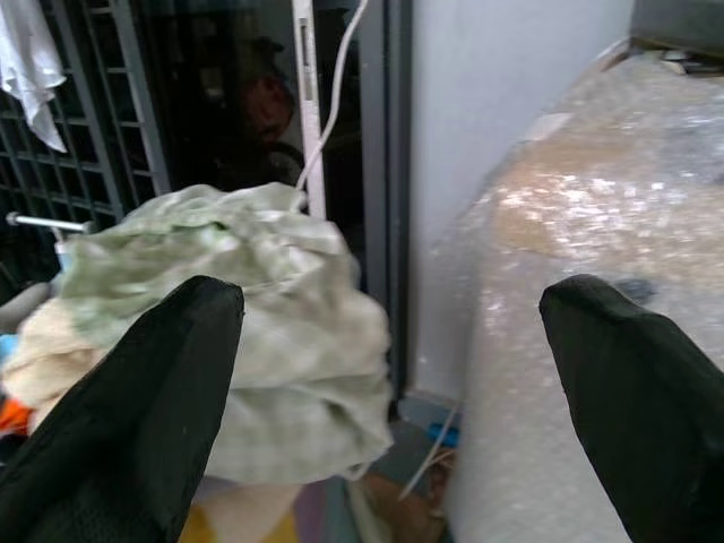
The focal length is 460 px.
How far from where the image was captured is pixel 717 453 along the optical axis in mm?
58

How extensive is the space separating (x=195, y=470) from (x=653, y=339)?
0.08m

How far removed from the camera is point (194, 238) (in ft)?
1.23

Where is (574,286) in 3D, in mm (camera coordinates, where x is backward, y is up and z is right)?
(-96, -4, 45)

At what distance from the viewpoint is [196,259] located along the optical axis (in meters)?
0.35

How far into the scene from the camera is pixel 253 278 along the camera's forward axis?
1.121 ft

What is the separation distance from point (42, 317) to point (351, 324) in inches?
9.47

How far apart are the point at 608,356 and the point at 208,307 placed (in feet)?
0.23

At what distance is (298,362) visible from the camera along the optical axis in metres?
0.29

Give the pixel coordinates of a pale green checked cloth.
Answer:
(250, 328)

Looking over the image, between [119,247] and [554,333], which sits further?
[119,247]

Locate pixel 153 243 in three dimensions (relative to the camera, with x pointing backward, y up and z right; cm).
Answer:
(-36.4, 1.7, -16.6)

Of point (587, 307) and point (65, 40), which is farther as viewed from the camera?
point (65, 40)

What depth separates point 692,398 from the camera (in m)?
0.06

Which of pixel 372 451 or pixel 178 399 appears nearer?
pixel 178 399

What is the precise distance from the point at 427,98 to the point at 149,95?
0.61 metres

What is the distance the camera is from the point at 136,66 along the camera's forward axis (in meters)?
0.97

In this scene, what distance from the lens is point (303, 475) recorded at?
29.6 centimetres
